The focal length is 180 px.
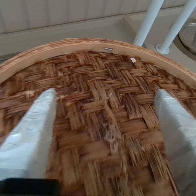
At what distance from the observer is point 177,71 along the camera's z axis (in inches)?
8.12

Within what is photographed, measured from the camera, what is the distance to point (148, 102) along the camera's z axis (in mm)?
180

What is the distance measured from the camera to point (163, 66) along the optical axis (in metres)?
0.214

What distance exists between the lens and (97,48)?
213 millimetres

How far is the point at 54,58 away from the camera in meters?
0.200

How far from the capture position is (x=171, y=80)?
206mm

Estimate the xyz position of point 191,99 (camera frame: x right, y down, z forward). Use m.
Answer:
(0.101, 0.002, 0.194)

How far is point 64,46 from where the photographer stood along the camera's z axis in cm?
20.1

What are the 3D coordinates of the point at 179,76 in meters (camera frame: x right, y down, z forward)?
(0.094, -0.024, 0.207)

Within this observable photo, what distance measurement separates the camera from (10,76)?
0.179 m

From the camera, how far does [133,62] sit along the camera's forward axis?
21.3 centimetres
